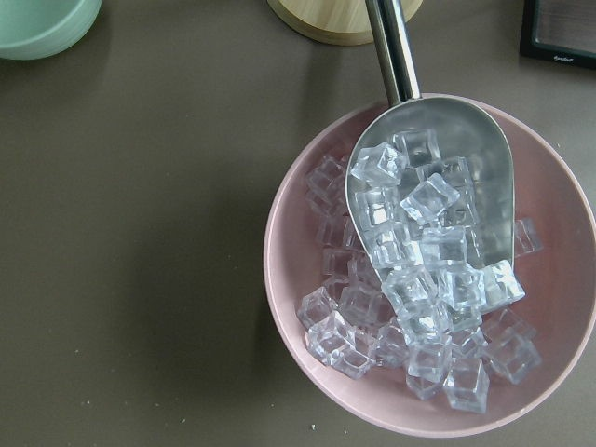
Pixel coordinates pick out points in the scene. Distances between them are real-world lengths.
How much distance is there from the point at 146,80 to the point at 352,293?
24.2 centimetres

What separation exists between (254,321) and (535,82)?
0.310 m

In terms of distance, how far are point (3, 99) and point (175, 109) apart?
0.465 ft

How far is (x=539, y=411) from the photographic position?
33.5cm

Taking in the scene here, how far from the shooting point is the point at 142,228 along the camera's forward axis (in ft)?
1.123

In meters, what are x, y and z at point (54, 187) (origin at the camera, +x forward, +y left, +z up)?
(0.345, 0.196, 0.028)

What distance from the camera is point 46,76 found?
0.356m

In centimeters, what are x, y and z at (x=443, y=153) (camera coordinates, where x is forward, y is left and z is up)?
(26.3, -8.8, 4.2)

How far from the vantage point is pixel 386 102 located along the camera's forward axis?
0.847 ft

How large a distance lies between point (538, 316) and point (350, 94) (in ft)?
0.717

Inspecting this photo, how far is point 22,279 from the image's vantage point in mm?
335

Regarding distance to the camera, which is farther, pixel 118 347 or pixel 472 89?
pixel 472 89

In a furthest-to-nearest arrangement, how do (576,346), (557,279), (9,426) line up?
(9,426)
(557,279)
(576,346)

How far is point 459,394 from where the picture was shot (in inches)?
10.02

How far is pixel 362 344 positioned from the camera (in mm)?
278

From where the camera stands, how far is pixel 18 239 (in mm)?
339

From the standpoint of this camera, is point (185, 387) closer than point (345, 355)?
No

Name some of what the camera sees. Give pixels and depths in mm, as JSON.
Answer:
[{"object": "scoop", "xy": [391, 47], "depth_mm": 237}]
